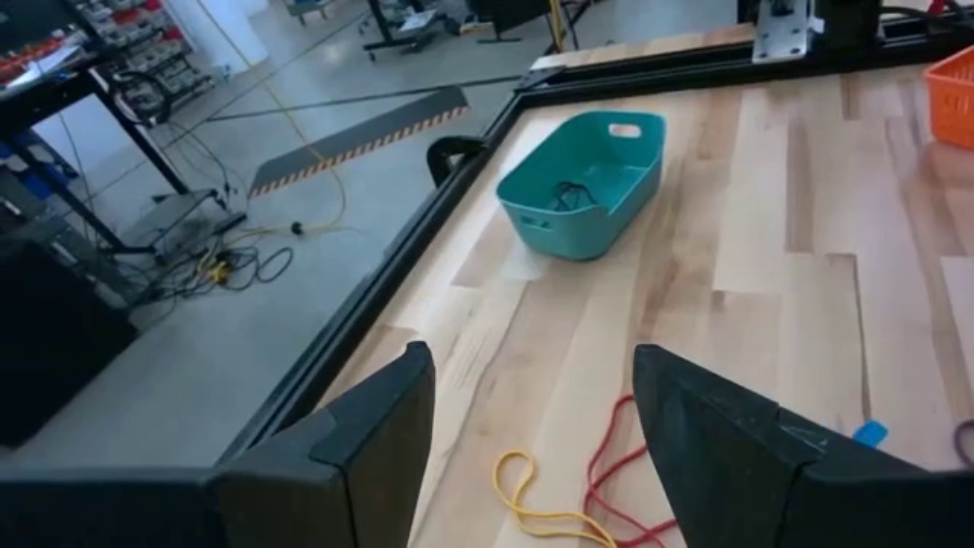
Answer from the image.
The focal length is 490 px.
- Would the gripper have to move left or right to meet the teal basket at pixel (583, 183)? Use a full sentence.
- In the photo, the teal basket at pixel (583, 183) is found to the right of the gripper.
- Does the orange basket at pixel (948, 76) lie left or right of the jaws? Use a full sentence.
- With the gripper as reference, the orange basket at pixel (948, 76) sits to the right.
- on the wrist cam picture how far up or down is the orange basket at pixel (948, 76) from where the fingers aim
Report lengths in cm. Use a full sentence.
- In the tool frame, the up-or-down offset from the tool line to the orange basket at pixel (948, 76) is 7.2 centimetres up.
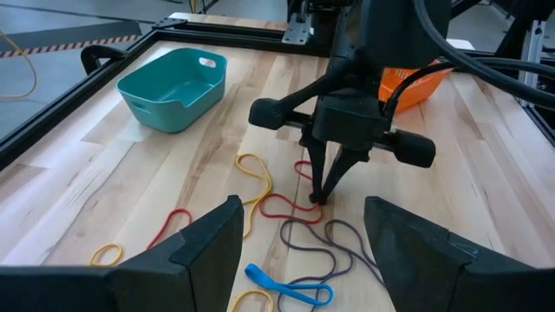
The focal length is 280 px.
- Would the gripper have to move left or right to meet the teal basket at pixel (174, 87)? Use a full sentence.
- In the photo, the teal basket at pixel (174, 87) is found to the left of the gripper.
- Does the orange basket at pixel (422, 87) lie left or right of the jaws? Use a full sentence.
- With the gripper as reference, the orange basket at pixel (422, 87) sits to the right.
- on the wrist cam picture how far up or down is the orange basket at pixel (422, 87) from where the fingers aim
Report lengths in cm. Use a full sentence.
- In the tool frame, the up-or-down offset from the tool line to the orange basket at pixel (422, 87) is 1.0 centimetres up.
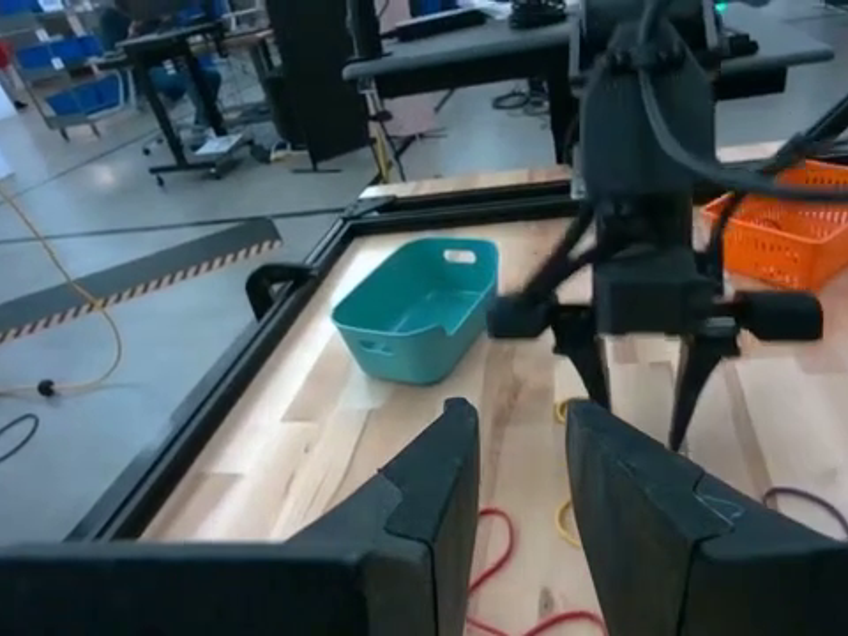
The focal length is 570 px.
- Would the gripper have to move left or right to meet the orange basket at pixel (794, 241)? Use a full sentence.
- In the photo, the orange basket is found to the right of the gripper.
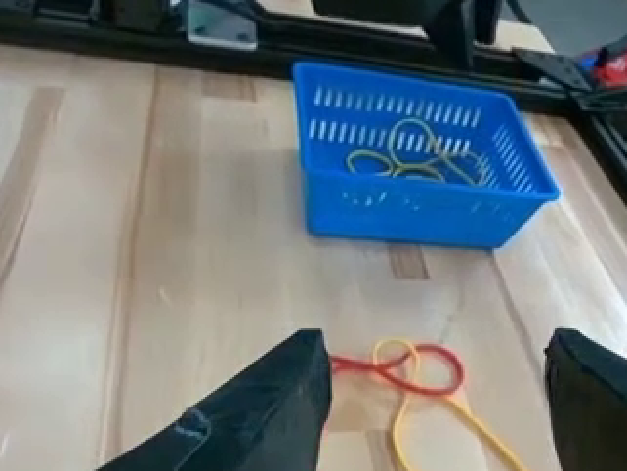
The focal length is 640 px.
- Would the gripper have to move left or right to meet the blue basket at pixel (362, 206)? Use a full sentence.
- In the photo, the blue basket at pixel (362, 206) is found to the left of the gripper.
